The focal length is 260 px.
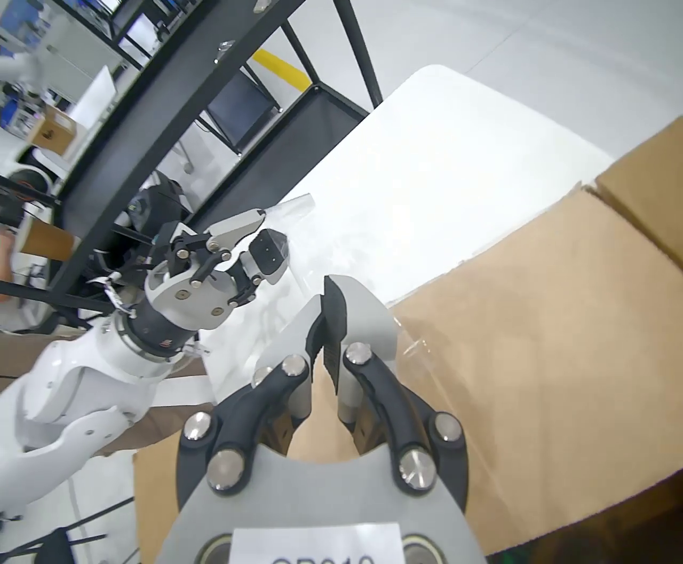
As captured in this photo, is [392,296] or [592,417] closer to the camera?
[592,417]

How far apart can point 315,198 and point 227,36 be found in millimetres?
299

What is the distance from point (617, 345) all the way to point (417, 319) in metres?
0.09

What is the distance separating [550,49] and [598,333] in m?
1.42

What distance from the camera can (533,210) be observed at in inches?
11.08

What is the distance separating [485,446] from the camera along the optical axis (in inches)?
4.63

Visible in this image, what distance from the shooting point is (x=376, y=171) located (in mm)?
388

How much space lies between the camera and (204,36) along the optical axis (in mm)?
447

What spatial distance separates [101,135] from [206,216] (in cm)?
33.9

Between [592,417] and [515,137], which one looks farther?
[515,137]

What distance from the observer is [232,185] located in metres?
0.82

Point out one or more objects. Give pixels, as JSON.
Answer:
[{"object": "clear plastic bag", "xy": [309, 251]}]

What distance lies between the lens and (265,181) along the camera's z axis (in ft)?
2.50

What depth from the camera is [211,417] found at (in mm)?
69

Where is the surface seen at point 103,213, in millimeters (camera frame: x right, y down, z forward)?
(-382, -104, 406)

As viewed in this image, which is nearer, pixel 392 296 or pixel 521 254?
pixel 521 254

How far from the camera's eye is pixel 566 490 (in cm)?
10.0

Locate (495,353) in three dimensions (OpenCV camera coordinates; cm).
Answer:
(7.8, 3.8, 12.6)
